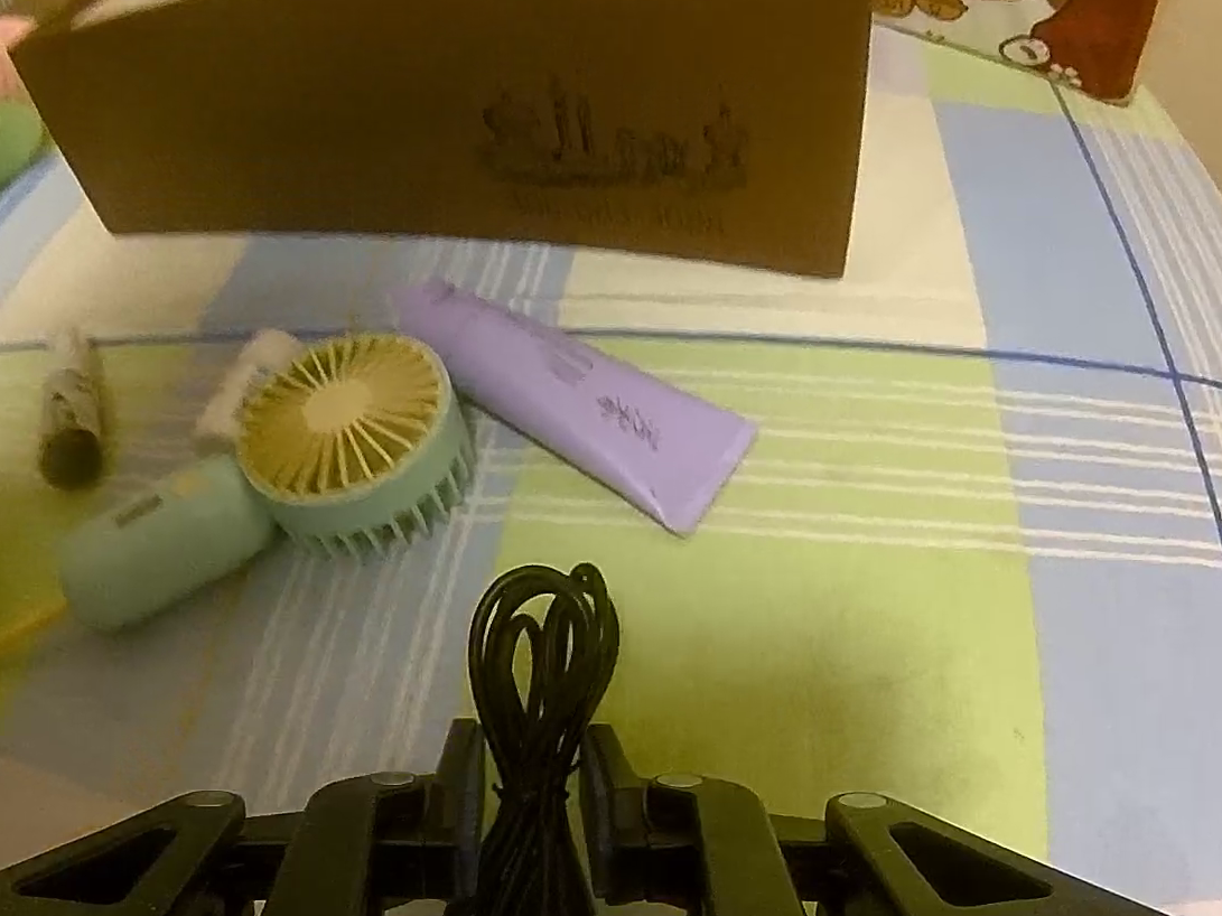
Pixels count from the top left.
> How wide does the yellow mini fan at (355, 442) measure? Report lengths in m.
Maybe 0.060 m.
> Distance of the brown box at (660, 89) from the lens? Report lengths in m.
Close to 0.224 m.
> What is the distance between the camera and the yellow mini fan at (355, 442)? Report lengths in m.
0.219 m or so.
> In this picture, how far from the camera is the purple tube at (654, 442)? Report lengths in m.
About 0.232 m from the camera.
